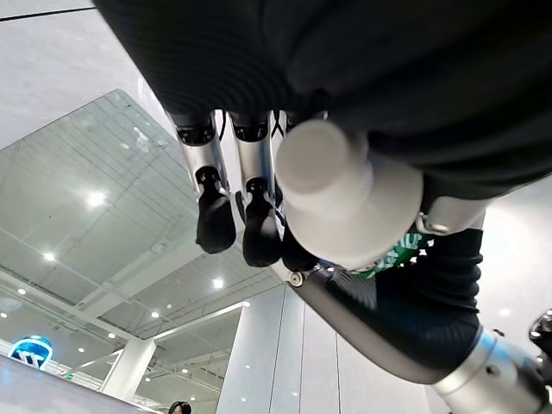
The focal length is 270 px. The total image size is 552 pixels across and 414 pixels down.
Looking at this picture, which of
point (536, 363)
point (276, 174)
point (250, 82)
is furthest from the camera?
point (536, 363)

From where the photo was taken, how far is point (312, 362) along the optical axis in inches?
63.53

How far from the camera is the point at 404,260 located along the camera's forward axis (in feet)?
0.606

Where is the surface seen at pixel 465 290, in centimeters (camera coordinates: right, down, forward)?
(11.6, 4.2, 17.0)

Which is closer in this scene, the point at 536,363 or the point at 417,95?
the point at 417,95

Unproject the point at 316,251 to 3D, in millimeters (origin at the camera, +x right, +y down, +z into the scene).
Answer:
(14, 12, 111)

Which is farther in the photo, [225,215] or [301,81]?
[225,215]

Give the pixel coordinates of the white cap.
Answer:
(336, 195)

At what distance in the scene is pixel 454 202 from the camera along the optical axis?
87 mm

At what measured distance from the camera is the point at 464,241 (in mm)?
168

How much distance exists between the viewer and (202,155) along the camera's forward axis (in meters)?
0.125

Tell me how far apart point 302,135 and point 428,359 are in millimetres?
163

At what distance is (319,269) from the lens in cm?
17.6

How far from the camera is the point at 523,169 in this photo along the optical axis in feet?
0.187

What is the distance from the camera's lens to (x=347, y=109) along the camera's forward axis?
0.194 ft

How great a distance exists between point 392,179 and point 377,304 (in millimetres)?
113

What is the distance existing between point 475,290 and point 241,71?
18.9 centimetres

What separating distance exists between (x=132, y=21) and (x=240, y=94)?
0.028m
